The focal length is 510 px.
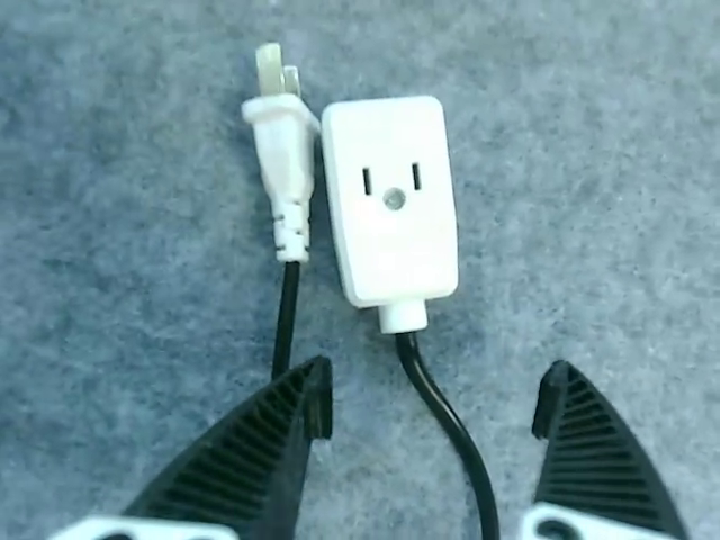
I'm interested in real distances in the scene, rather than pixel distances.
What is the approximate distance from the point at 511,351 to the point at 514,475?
33 mm

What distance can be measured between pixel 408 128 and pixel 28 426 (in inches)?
4.60

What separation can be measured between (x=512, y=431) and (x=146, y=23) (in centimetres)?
14.7

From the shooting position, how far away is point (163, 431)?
12.7 centimetres

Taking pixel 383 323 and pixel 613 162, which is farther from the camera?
pixel 613 162

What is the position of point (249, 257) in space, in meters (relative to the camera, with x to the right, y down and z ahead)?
(-0.033, -0.004, 0.133)

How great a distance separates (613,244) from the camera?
0.470ft

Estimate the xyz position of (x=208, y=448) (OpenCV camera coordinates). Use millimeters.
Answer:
(-29, 31, 90)

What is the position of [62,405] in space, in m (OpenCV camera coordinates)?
(-0.076, 0.033, 0.125)

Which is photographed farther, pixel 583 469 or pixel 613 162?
pixel 613 162

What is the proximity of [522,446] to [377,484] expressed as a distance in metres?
0.040

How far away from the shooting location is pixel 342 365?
0.134 meters

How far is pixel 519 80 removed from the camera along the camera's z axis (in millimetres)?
146

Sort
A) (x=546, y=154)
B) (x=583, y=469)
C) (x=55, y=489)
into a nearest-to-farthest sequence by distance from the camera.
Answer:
1. (x=583, y=469)
2. (x=55, y=489)
3. (x=546, y=154)

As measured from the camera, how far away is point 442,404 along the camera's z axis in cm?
13.4

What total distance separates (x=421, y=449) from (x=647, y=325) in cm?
7.2

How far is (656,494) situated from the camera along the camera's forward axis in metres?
0.080

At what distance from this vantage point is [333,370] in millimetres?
133

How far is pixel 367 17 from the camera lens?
0.143 meters

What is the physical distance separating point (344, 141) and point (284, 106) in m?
0.019

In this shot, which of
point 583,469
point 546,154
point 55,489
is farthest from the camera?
point 546,154

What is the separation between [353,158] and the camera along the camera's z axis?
0.387 feet
